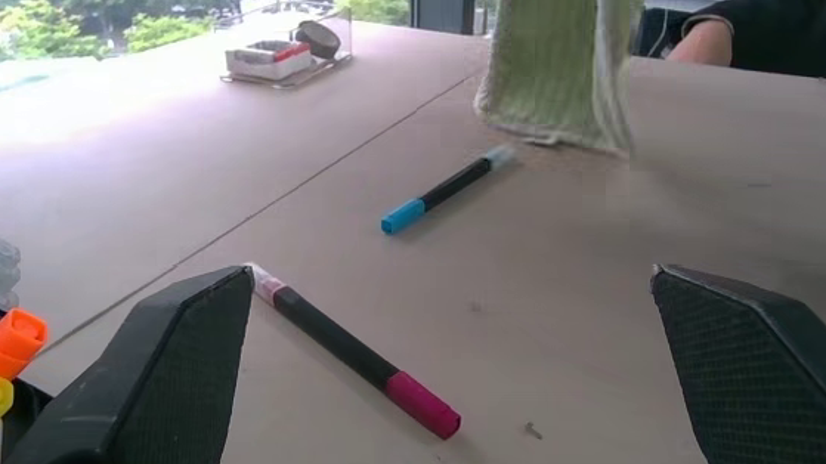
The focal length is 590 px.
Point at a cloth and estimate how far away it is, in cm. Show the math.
Pixel: (548, 90)
Edges: (500, 5), (638, 20)
Apparent span = sqrt((638 - 500)^2 + (20 - 5)^2) = 139 px
Actual span: about 8.8 cm
Distance = focal length * actual span / apparent span = 590 * 8.8 / 139 = 37.4 cm
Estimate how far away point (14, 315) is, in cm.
13.0
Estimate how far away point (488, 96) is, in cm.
42.9
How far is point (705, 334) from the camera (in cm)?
8.3
